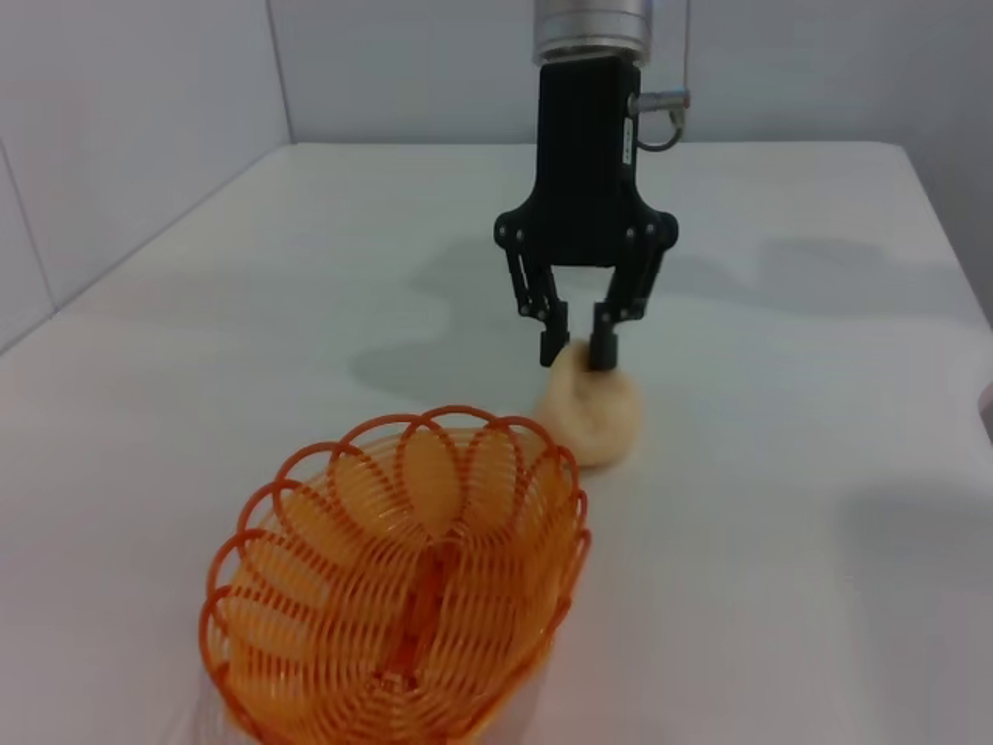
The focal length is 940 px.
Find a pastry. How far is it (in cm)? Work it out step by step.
Location: (595, 410)
Endpoints: (548, 377), (633, 443)
Size in the image = sqrt((633 - 548)**2 + (443 - 377)**2) = 108 px
True size ~ 5.0 cm
Distance from the camera = focal length * true size / size in the image = 940 * 5.0 / 108 = 43.5 cm
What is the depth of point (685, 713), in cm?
33.2
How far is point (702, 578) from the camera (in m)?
0.39
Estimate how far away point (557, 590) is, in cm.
34.3
